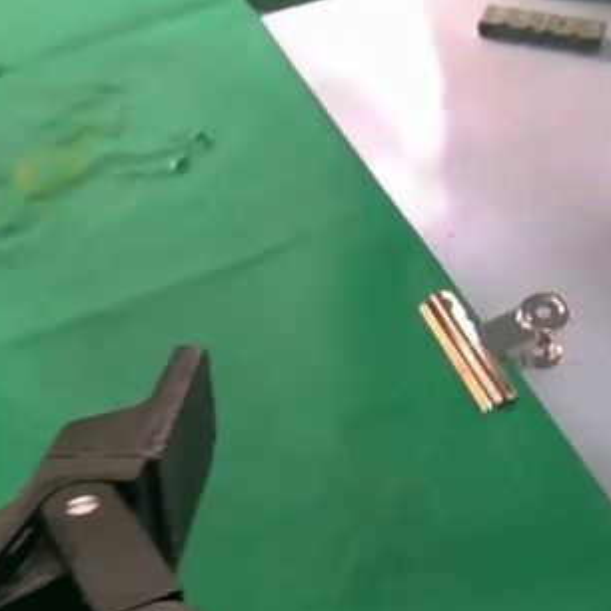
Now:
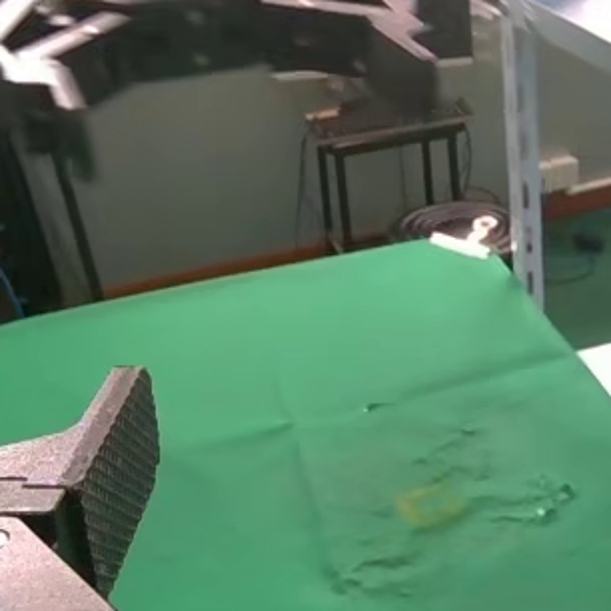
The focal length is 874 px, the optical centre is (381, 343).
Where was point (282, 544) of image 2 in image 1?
out of view
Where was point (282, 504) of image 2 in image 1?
out of view
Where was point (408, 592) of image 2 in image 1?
[12, 259]
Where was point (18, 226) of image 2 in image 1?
out of view
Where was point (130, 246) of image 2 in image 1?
out of view
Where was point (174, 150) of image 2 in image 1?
out of view
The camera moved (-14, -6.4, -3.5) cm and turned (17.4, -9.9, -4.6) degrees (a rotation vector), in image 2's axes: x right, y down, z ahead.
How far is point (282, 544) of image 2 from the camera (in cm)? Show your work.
Same point in image 1: out of view, so can't triangulate
Depth ≈ 59.6 cm
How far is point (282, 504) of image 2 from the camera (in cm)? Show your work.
Same point in image 1: out of view, so can't triangulate
Depth ≈ 62.9 cm
